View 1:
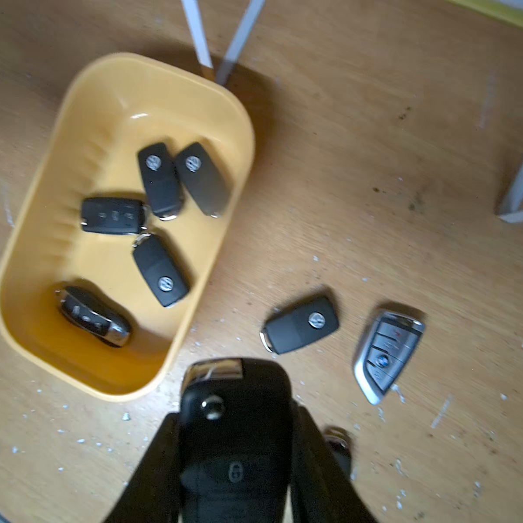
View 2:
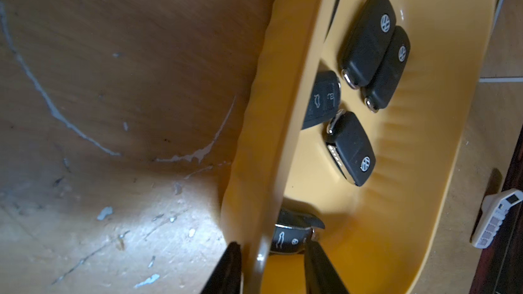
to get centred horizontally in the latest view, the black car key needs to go left.
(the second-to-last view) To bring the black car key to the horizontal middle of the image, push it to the right.
